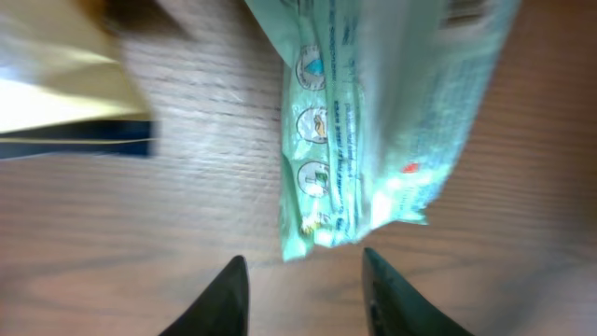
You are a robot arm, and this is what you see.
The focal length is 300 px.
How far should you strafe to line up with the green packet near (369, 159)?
That's 2.5 cm right.

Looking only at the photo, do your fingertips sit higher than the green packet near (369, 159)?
No.

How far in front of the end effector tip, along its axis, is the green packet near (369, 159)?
Estimated 2.2 cm.

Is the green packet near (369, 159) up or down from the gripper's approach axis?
Shift up.

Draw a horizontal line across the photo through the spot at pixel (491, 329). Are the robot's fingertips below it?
No.

